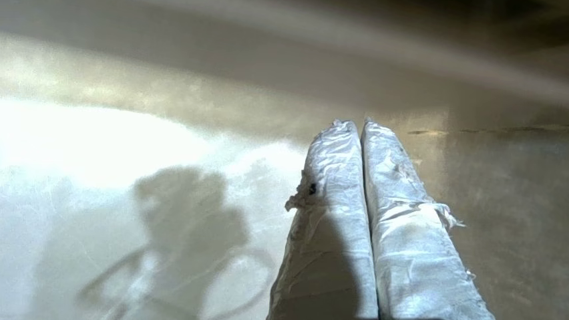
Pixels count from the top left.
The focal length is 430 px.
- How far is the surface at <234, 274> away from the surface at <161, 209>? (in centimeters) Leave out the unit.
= 13.2
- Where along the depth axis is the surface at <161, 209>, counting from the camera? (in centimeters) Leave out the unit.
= 56.2
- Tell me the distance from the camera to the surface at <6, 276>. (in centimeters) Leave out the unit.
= 50.7
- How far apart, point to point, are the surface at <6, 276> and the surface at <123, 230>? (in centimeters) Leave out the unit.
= 12.8
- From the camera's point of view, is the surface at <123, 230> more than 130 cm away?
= No.
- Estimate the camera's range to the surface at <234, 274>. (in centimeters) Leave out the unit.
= 59.6
